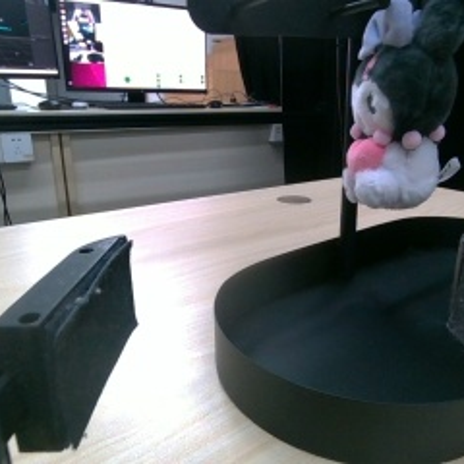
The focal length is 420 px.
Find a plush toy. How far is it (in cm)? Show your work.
Pixel: (403, 89)
Opposite edges: (353, 94), (451, 107)
Apparent size = √((451 − 353)² + (107 − 94)²) = 99 px
Physical size ≈ 5.2 cm
Depth = focal length × physical size / apparent size = 420 × 5.2 / 99 = 22.1 cm
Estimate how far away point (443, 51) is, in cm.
21.7
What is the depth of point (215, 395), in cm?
20.0
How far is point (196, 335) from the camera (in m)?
0.250
